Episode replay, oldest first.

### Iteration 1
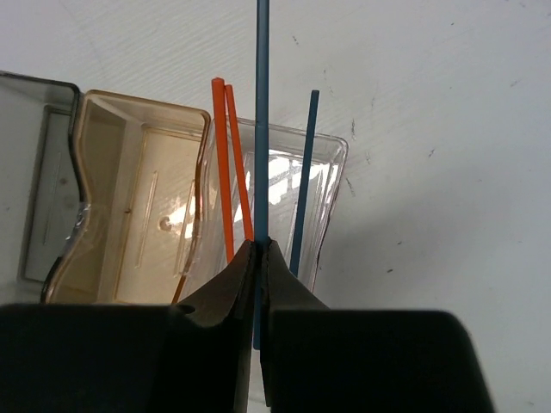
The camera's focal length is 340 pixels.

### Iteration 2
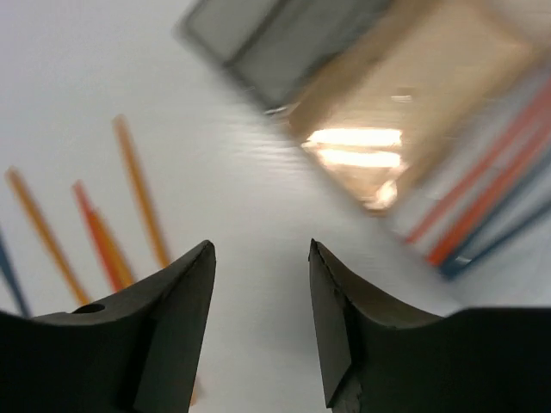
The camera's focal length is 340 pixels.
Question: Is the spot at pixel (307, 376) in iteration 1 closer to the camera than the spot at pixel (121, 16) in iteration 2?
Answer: yes


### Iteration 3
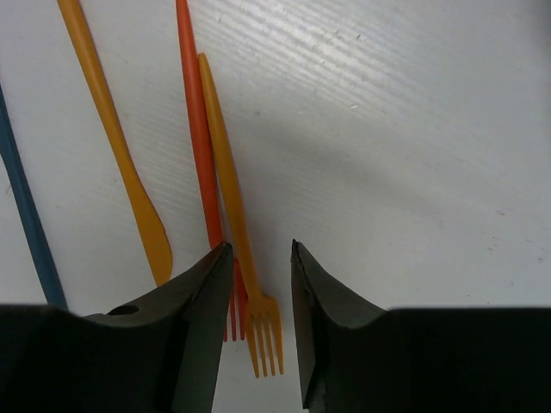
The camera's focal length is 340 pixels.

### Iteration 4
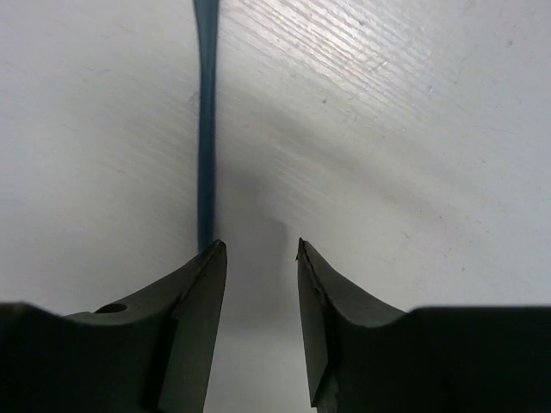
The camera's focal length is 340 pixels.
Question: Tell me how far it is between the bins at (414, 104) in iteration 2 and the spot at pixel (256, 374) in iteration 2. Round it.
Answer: 23 cm

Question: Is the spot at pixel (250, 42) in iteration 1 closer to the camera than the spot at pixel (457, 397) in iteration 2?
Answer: no

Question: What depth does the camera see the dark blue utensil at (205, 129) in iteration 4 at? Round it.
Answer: 15 cm

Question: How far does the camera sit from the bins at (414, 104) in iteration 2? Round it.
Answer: 23 cm

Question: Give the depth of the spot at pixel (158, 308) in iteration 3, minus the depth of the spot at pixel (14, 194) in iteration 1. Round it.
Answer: -20 cm

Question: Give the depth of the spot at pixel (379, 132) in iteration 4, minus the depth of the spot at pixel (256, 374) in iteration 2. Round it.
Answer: -11 cm

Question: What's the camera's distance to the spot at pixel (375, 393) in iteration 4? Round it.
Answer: 5 cm

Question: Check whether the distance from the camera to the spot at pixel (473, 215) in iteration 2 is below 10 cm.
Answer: no

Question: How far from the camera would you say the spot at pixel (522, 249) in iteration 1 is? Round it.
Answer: 24 cm

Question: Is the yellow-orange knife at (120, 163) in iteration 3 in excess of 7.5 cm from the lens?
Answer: yes

